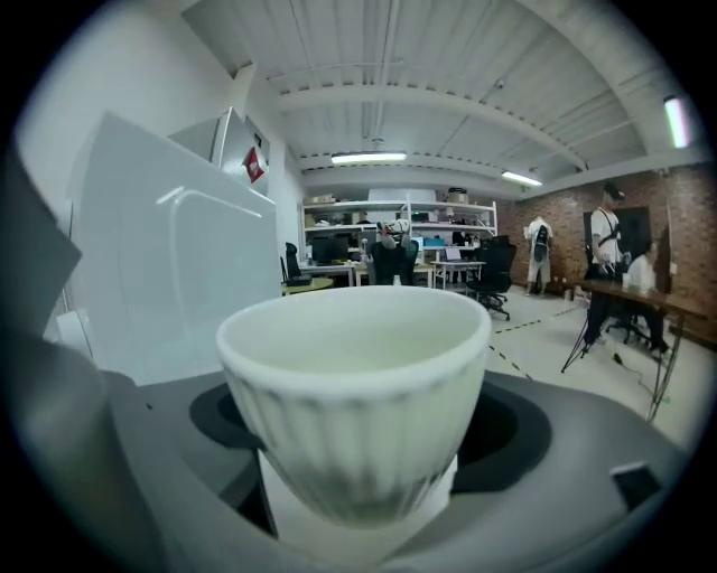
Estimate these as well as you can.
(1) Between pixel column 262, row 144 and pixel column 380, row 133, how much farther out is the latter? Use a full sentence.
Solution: Depth-wise, pixel column 380, row 133 exceeds pixel column 262, row 144 by 3.6 feet.
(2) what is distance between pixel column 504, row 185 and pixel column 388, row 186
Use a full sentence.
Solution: The straight-line distance between pixel column 504, row 185 and pixel column 388, row 186 is 11.0 feet.
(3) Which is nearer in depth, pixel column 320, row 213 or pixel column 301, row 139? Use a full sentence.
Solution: Looking at pixel column 320, row 213 and pixel column 301, row 139, what sits nearer the lens is pixel column 301, row 139.
